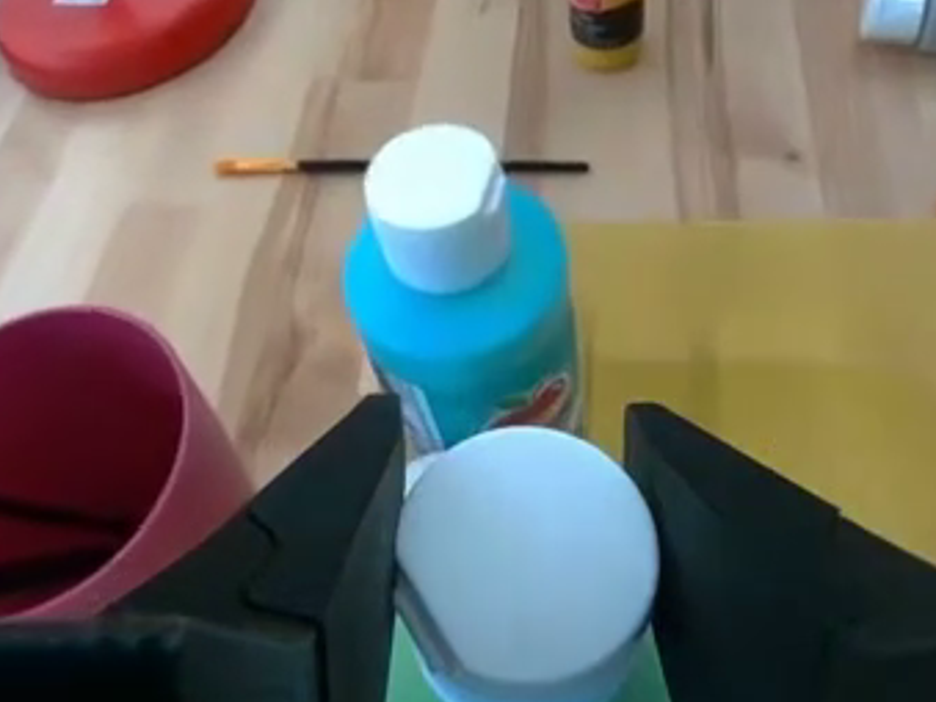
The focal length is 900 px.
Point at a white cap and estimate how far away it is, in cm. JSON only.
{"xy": [525, 579], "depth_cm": 8.8}
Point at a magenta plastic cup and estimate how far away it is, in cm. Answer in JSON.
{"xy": [51, 465], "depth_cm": 23.6}
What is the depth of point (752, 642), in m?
0.071
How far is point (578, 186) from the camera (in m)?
0.377
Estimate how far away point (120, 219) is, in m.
0.411
